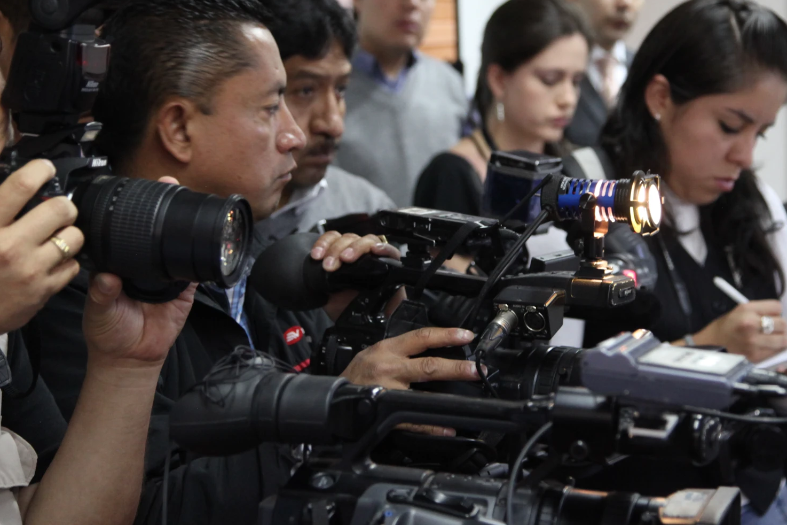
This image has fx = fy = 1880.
What distance is the black microphone at column 308, row 275 from the camera at? (in metres) Round it.
Answer: 1.7
Depth estimate for point column 149, row 230, please. (in metres) Round it.
Answer: 1.5
Between the telephoto lens at column 144, row 228 and the black video camera at column 475, row 292, how far is it? (in metres) Round it.
Answer: 0.3
Judging from the image, how far is point column 149, row 230 from point column 695, row 31? (in metres) Round it.
Answer: 1.0
Camera distance of the telephoto lens at column 144, row 228? (in metres) Round it.
Answer: 1.5
